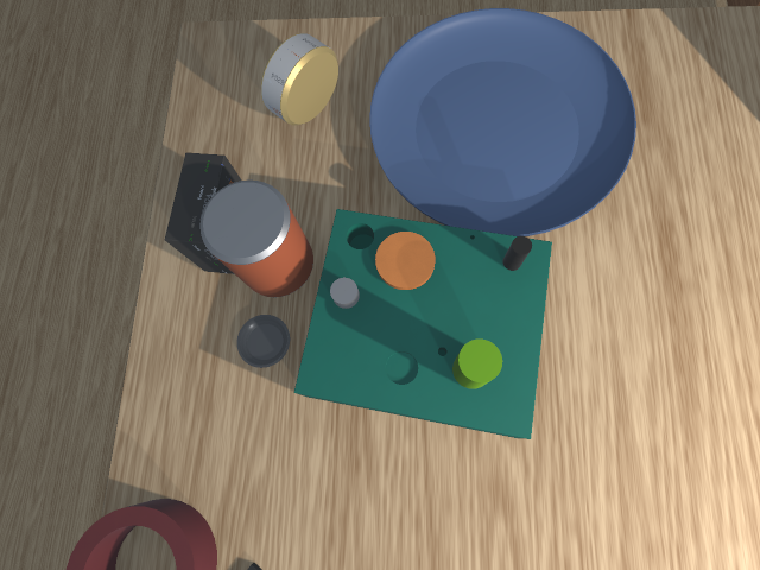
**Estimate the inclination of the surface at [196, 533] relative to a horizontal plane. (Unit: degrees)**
~90 deg

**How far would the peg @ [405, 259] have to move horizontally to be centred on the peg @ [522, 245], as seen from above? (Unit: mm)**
~93 millimeters

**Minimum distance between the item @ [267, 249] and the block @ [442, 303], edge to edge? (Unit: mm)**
~22 millimeters

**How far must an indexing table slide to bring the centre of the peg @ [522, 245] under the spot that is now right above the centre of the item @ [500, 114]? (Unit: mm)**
~167 millimeters

